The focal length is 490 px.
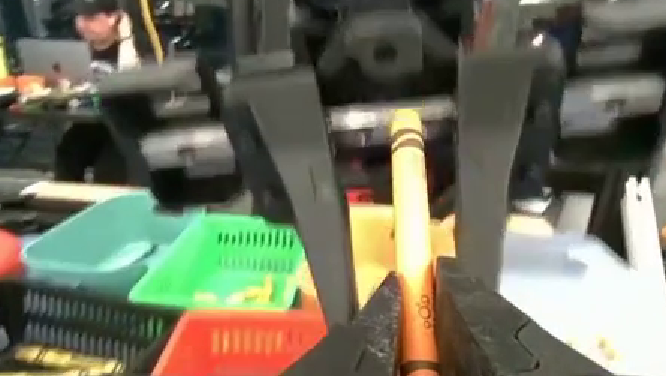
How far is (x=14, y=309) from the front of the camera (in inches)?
14.11

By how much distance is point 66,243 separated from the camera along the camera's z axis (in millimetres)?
437

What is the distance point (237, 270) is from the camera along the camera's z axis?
473 mm

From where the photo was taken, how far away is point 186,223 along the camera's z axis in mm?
508

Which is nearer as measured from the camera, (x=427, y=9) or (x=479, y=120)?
(x=479, y=120)

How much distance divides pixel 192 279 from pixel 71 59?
6.522 ft

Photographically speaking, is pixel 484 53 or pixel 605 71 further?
pixel 605 71

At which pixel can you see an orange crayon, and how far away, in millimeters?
[412, 274], 99 millimeters

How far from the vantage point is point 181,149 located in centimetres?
17.3

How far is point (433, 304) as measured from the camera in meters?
0.09

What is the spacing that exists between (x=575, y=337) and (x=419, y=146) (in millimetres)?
340

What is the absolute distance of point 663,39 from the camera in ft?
0.48

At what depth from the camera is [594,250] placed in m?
0.41

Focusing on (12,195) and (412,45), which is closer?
(412,45)

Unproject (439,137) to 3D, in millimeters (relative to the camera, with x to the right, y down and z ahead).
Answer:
(35, -17, 160)

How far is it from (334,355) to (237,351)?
0.28 meters

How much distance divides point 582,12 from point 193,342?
0.912 feet

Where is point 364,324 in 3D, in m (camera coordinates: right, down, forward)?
(0.005, 0.021, 0.074)
